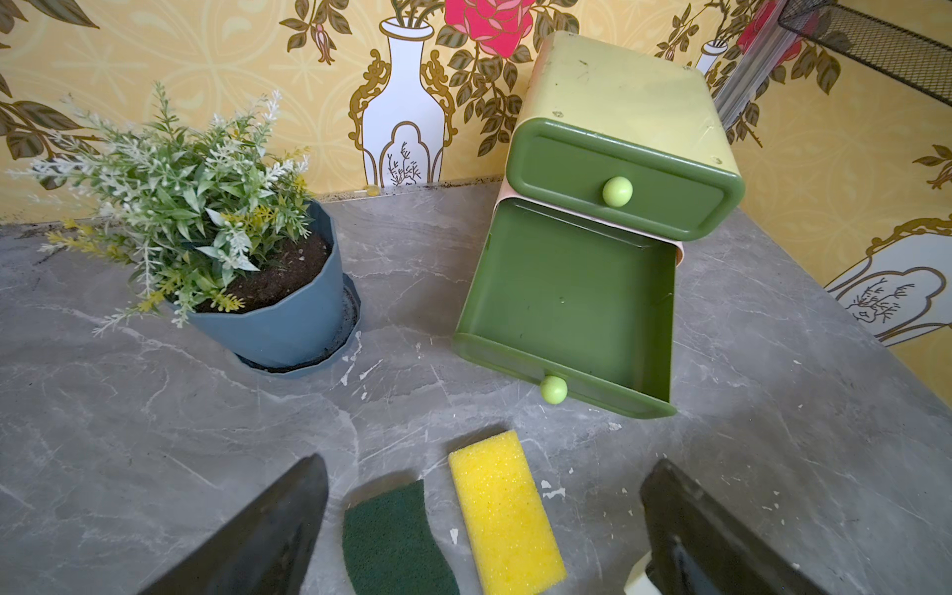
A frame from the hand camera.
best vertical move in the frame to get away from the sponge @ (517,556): up
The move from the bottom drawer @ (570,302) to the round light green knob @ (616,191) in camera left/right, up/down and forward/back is 1.6 cm right, 9.2 cm up and 8.2 cm back.
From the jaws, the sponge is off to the right as seen in the photo.
